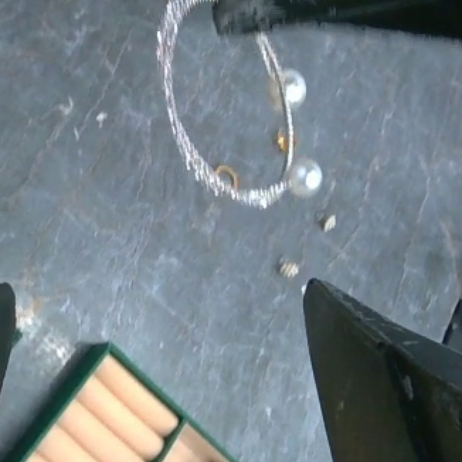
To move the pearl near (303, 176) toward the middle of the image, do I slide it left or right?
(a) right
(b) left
(b)
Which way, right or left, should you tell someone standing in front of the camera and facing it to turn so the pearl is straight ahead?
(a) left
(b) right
(a)
